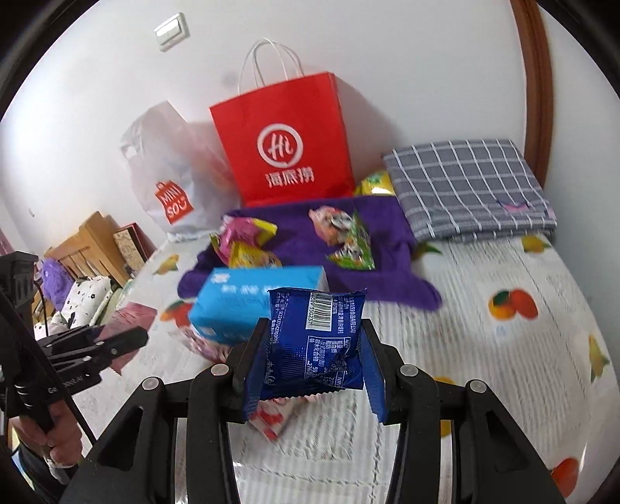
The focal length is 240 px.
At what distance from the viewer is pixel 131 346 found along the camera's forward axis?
14.7cm

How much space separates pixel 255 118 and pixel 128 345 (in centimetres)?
38.6

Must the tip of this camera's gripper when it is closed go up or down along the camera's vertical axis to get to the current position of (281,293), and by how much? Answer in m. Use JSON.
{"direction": "up", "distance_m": 0.021}

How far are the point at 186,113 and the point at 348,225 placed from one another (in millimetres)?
477

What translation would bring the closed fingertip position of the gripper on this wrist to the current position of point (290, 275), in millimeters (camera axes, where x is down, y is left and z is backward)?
(-24, 28, -135)

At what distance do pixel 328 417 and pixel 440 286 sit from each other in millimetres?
207

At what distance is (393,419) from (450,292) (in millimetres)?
250

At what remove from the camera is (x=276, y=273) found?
0.892 feet

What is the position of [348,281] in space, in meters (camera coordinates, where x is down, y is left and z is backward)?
(0.021, -0.039, -0.281)

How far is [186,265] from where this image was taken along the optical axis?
441 millimetres

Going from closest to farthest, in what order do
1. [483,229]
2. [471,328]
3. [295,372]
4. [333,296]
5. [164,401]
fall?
[164,401] < [295,372] < [333,296] < [471,328] < [483,229]

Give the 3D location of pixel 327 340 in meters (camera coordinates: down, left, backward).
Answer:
(0.034, -0.006, -0.103)

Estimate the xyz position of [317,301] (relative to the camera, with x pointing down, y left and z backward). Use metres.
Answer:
(0.019, -0.001, -0.120)

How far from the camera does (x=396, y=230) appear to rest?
0.335m

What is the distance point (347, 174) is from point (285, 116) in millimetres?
154

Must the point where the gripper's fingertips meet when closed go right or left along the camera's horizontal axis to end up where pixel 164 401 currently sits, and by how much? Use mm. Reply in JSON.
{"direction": "left", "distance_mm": 52}

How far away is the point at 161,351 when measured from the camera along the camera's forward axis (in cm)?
28.2

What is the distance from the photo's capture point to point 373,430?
0.171 metres

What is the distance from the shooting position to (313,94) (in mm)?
317

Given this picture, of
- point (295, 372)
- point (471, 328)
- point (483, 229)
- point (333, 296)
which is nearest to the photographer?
point (295, 372)

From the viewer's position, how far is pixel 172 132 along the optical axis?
359 mm

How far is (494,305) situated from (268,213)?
16.80 inches

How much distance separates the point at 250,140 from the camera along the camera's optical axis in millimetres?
383

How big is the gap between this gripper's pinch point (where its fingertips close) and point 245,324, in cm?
12.7

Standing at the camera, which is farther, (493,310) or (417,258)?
(417,258)

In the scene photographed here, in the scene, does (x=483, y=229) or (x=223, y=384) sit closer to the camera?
(x=223, y=384)
